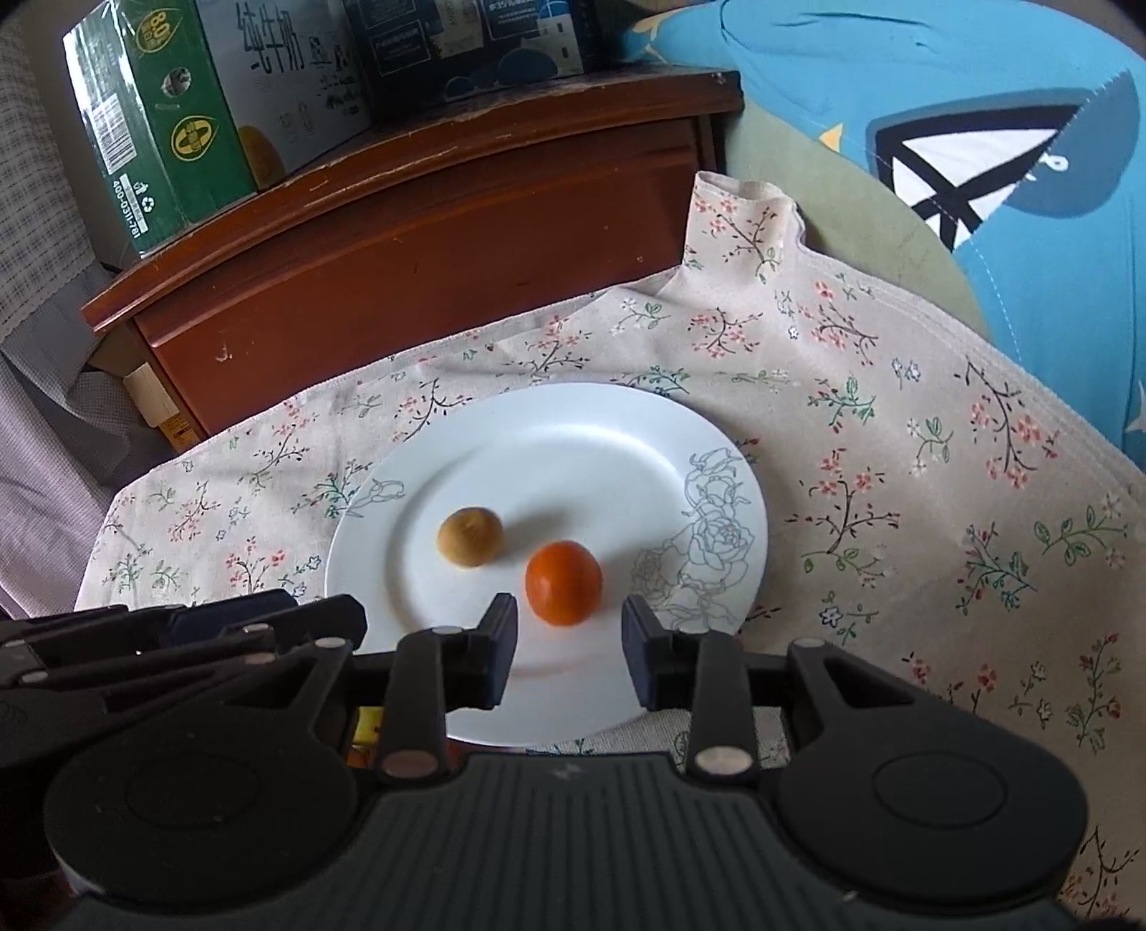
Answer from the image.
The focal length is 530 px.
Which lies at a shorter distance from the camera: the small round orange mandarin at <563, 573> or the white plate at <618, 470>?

The small round orange mandarin

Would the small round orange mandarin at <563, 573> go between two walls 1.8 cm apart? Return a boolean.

False

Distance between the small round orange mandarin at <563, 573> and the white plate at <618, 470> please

About 0.083 m

